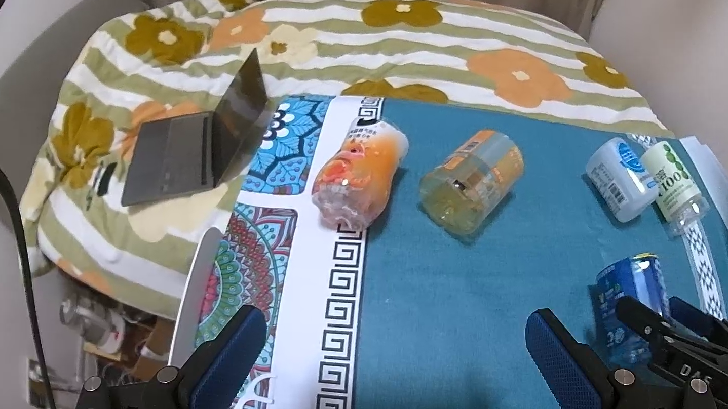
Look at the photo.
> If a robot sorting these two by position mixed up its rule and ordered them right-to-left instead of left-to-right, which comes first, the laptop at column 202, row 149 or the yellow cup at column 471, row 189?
the yellow cup
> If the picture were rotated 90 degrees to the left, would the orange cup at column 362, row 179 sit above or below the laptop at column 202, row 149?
above
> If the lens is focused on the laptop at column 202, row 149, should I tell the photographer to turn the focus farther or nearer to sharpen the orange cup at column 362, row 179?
nearer
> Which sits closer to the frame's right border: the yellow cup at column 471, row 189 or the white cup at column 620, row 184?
the white cup
